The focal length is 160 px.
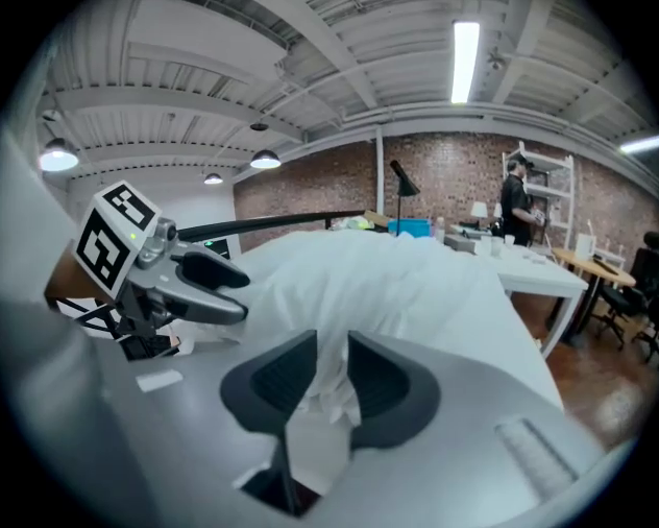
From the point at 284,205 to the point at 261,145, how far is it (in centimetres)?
186.9

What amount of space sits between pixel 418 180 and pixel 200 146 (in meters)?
5.010

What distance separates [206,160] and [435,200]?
628.7cm

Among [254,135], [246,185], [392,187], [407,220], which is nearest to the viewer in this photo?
[407,220]

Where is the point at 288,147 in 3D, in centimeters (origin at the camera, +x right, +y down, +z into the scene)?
(-110.0, -306.1, 347.5)

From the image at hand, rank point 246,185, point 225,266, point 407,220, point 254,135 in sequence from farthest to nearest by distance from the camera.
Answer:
point 246,185 > point 254,135 > point 407,220 > point 225,266

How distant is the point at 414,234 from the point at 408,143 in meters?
2.376

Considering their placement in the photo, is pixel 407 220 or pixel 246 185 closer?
pixel 407 220

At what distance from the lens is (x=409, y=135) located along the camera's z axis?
2.076m

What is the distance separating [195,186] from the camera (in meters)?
4.081

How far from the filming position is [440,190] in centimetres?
212.6

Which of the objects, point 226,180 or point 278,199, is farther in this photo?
point 226,180

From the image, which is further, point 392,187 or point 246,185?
point 246,185

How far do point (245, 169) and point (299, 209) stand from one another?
3135 mm

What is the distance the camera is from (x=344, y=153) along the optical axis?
2.823 meters

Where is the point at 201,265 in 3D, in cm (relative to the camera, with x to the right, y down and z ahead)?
(-17.0, 0.4, 17.6)

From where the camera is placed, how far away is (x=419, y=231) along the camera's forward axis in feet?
3.110

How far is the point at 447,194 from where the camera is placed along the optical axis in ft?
6.826

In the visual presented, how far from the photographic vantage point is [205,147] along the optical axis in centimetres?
277.3

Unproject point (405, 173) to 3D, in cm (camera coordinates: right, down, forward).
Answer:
(40.3, -47.7, 71.1)

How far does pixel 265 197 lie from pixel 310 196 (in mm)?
1843

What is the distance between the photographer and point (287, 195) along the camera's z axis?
13.011ft

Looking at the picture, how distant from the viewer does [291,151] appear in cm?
324.9
